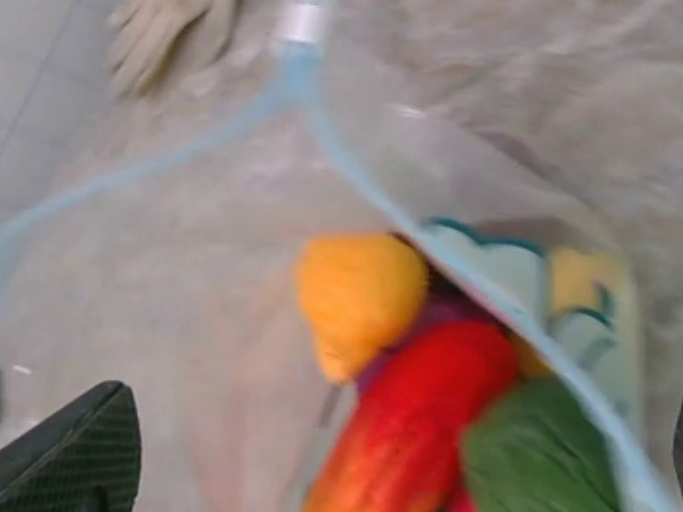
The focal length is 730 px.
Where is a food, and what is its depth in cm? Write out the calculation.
Position in the image: (377, 494)
Edge pixels: (347, 424), (454, 485)
Apparent span = √((454 − 347)² + (485 − 424)²) = 123 px
True span ≈ 4.7 cm
Distance = focal length × true span / apparent span = 730 × 4.7 / 123 = 27.9 cm
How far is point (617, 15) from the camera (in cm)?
38.4
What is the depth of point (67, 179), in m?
0.641
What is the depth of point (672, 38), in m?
0.363
